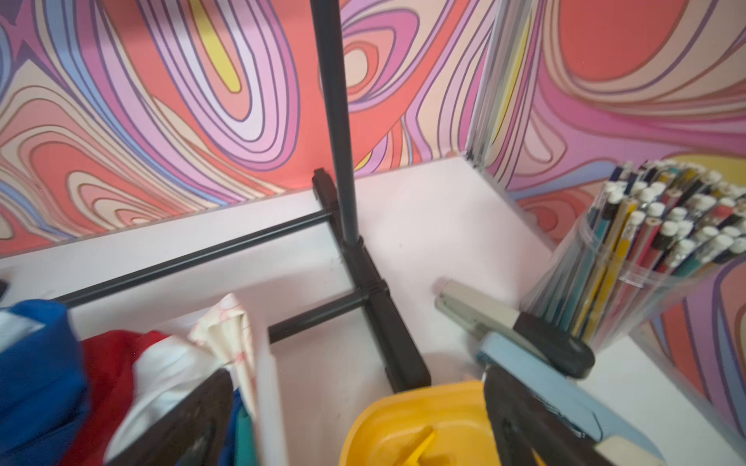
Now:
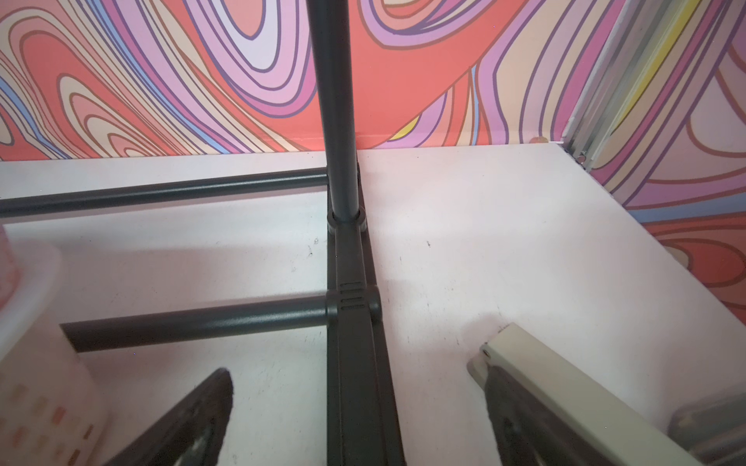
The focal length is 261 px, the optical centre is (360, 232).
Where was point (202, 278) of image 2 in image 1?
[269, 302]
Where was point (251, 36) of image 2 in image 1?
[241, 119]
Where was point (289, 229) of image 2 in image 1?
[311, 256]
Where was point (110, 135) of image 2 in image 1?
[117, 211]
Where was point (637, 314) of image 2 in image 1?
[507, 257]
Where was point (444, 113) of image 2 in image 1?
[388, 147]
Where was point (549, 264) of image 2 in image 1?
[466, 241]
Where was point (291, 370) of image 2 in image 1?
[349, 334]
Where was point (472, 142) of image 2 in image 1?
[410, 162]
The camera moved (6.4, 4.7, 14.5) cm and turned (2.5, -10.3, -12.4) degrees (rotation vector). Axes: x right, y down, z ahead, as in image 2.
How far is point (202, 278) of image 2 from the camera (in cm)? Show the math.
Same point in image 1: (269, 302)
Lens distortion: small
Corrected for the turn = (269, 302) rotated by (-2.5, 10.3, 12.4) degrees = (305, 295)
Shift in x = 305 - 202 = 103 px
Pixels from centre = 305 - 360 = -55 px
Depth = (focal length × move right - pixels from centre × move ahead) / shift = (261 × 6.4 - (-55) × 14.5) / 103 = (1670.4 - (-797.5)) / 103 = 2467.9 / 103 = 24.0 cm
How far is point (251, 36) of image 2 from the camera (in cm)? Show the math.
Same point in image 1: (241, 119)
Lens distortion: small, but non-square pixels can throw off triangulation
Estimated depth ≈ 34.8 cm
